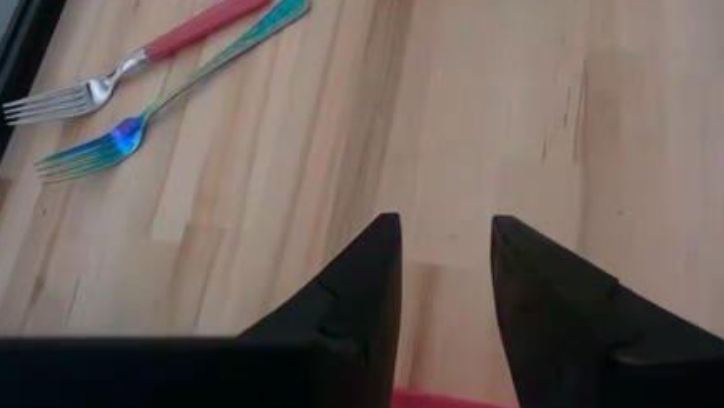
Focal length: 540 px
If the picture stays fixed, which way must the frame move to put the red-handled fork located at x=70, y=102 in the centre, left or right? left
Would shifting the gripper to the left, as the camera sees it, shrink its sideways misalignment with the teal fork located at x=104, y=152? yes
